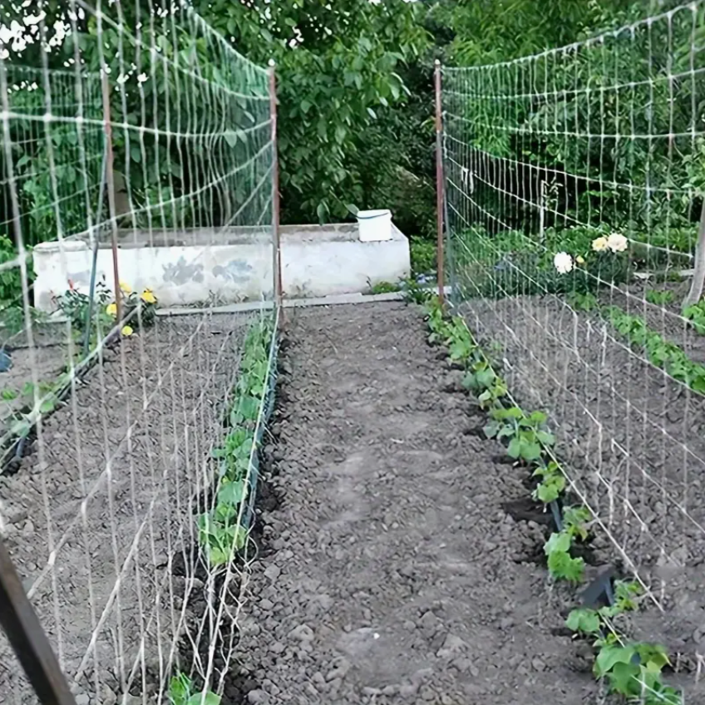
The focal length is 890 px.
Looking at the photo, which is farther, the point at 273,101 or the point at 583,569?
the point at 273,101

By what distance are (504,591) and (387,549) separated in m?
0.40

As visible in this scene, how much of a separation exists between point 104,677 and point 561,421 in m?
2.07

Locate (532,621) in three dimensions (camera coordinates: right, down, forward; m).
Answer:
(0.45, 0.68, 2.23)

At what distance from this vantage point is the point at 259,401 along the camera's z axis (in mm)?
3566

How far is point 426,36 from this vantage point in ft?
24.1

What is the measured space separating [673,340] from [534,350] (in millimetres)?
934

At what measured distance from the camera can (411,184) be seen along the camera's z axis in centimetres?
998

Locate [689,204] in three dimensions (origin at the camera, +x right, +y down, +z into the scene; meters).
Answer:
(1.00, -0.44, 2.64)

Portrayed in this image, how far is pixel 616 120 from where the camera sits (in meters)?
2.46

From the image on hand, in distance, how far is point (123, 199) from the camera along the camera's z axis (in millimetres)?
4527

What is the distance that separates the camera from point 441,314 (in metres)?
5.52

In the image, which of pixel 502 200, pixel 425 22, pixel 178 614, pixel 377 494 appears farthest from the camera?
pixel 425 22

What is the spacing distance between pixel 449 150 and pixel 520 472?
3.19 meters

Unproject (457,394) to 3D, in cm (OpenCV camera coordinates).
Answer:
(48, 19, 408)

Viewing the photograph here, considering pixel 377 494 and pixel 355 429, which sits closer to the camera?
pixel 377 494

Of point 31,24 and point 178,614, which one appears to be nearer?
point 178,614

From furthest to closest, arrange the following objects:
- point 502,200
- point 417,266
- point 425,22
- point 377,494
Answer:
point 425,22 > point 417,266 > point 502,200 > point 377,494

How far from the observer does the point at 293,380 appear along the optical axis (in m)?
4.45

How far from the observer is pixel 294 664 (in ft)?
6.87

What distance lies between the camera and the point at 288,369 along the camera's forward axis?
15.2 feet

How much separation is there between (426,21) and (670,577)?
9677mm

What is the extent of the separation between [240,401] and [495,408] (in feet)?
3.53
